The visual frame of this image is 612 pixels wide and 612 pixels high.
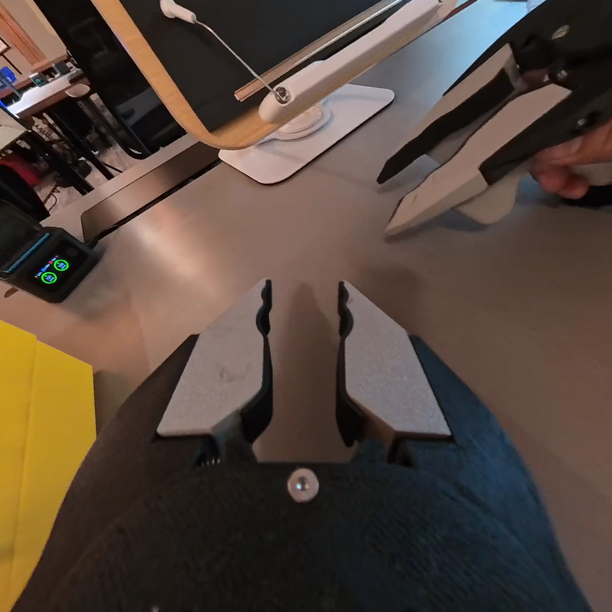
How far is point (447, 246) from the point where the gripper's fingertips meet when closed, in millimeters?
126

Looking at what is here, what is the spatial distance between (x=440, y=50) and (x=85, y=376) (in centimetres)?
60.8

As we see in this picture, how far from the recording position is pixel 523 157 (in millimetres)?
127

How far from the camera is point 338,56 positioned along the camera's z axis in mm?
214

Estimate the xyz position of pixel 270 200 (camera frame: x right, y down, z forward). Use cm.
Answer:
(-4.2, -12.3, 29.7)

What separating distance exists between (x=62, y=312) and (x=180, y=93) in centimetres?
26.2

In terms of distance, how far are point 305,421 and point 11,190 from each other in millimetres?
2201

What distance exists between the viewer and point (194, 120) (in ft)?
0.664

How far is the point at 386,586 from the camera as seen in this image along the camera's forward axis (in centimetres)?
3.9

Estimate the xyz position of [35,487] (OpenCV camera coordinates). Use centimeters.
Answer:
(-14.2, 9.6, 13.5)

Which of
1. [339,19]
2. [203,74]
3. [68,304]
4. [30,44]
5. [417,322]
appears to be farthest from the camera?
[30,44]

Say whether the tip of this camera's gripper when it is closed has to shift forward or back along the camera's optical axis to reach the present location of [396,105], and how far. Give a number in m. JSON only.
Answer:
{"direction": "forward", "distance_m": 0.182}

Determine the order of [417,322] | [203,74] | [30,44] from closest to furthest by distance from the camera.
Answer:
[417,322] → [203,74] → [30,44]

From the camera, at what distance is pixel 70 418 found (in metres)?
0.177

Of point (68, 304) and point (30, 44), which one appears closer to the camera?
point (68, 304)

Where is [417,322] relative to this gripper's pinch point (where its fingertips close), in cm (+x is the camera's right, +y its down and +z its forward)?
(7.7, 2.6, 2.4)

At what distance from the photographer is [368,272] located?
0.208m

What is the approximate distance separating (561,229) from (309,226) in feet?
0.638

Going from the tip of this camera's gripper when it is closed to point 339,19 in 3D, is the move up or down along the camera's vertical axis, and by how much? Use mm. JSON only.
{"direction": "up", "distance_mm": 234}

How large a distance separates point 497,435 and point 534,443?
0.101 m

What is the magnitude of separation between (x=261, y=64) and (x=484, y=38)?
1.235ft

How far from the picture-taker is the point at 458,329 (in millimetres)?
166

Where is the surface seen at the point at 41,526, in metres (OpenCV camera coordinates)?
(-0.132, 0.110, 0.128)

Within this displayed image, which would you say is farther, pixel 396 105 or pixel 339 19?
pixel 396 105

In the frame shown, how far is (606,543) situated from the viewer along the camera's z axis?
10.5 centimetres

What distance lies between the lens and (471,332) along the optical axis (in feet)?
0.535

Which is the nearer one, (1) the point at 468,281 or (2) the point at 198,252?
(1) the point at 468,281
